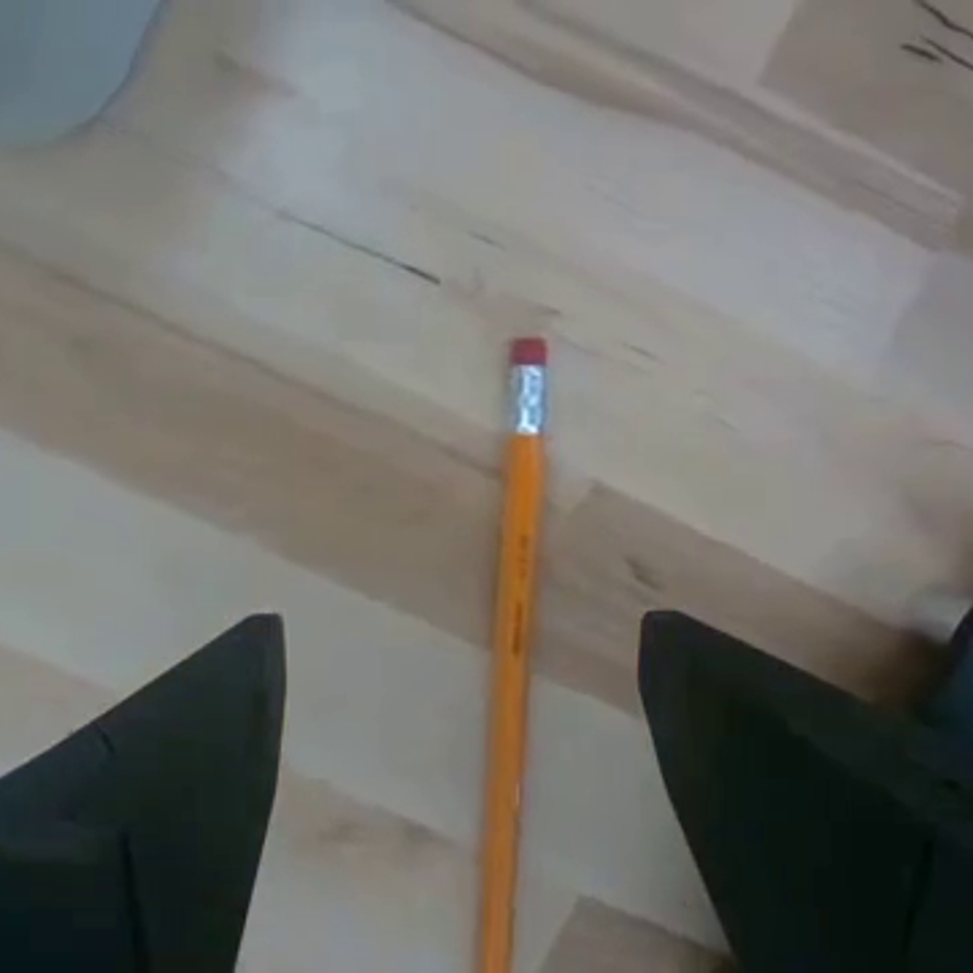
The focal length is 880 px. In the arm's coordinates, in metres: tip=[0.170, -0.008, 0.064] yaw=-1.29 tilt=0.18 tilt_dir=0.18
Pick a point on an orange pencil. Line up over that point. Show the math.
Orange pencil: pixel (512, 650)
Going straight down, the gripper lands at: (420, 513)
Gap right in the picture ~ 0.021 m
Gap up in the picture ~ -0.030 m
Picture right, in the arm's axes = (cos(yaw), sin(yaw)) = (cos(-1.29), sin(-1.29)) = (0.277, -0.961)
Picture up, in the arm's axes = (-sin(yaw), cos(yaw)) = (0.961, 0.277)
Move = gap right * picture right + gap up * picture up = 0.021 * (0.277, -0.961) + (-0.030) * (0.961, 0.277) = (-0.023, -0.028) m
New position = tip + move = (0.170, -0.008) + (-0.023, -0.028) = (0.147, -0.036) m
Length of the move = sqrt((-0.023)**2 + (-0.028)**2) = 0.036 m
Lined up before moving (within 0.02 m)? 0.036 >= 0.02, so no
